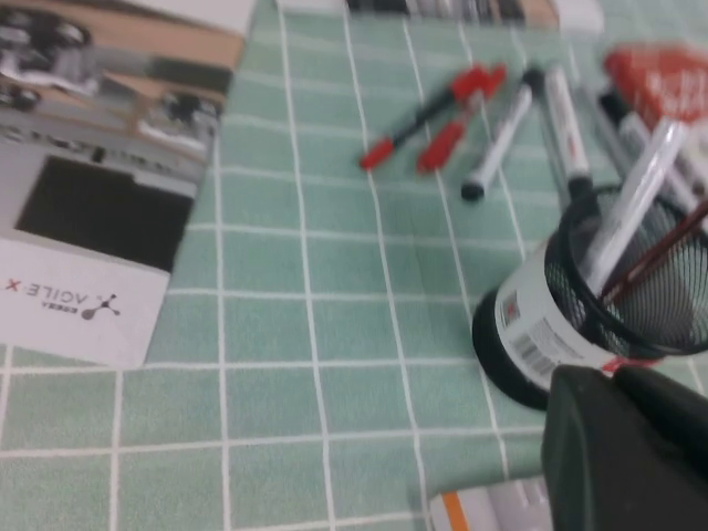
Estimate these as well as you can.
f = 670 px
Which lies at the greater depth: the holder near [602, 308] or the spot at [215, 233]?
spot at [215, 233]
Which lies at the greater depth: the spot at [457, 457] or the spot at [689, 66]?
spot at [689, 66]
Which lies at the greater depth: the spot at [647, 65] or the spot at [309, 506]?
spot at [647, 65]
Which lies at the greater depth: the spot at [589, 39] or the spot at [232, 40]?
spot at [589, 39]
